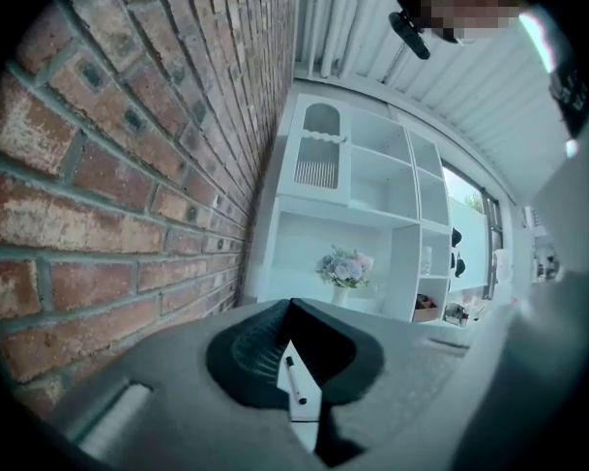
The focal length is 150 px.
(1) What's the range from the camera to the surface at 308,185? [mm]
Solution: ~561 millimetres.
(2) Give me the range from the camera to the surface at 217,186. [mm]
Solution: ~331 millimetres.
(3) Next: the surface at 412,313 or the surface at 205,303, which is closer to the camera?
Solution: The surface at 205,303.
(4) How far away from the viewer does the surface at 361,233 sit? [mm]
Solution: ~857 millimetres.
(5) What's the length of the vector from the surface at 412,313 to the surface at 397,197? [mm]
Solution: ~632 millimetres.
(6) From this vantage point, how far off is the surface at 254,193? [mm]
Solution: ~703 millimetres.
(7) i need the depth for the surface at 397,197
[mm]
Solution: ~755 millimetres.
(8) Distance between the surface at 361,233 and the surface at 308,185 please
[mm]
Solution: ~500 millimetres.
